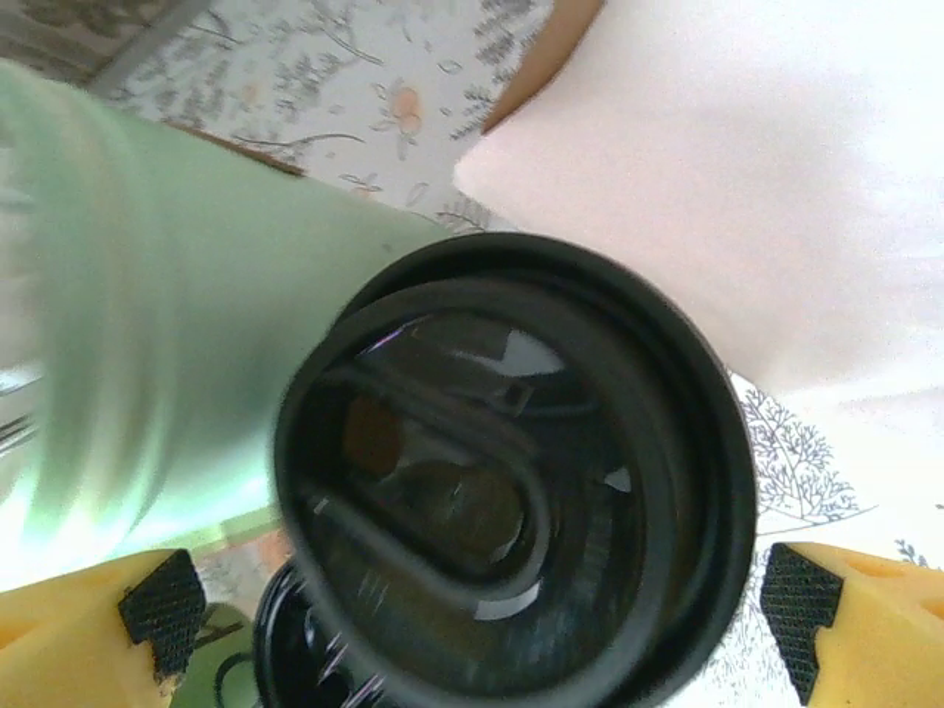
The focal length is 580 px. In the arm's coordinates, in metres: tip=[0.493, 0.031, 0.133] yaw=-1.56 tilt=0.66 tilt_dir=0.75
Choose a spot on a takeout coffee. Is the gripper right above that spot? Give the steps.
Takeout coffee: pixel (516, 488)
Where the gripper would land: (483, 573)
Gap right in the picture ≈ 0.008 m
Gap up in the picture ≈ 0.015 m
Picture right, in the arm's axes = (cos(yaw), sin(yaw)) = (cos(-1.56), sin(-1.56)) = (0.011, -1.000)
Picture up, in the arm's axes = (-sin(yaw), cos(yaw)) = (1.000, 0.011)
Move = gap right × picture right + gap up × picture up = 0.008 × (0.011, -1.000) + 0.015 × (1.000, 0.011) = (0.015, -0.008) m
Goal = tip + move = (0.493, 0.031) + (0.015, -0.008) = (0.508, 0.023) m
Distance to move = √(0.015² + (-0.008)²) = 0.017 m
Lined up (within 0.02 m)? 0.017 < 0.02, so yes
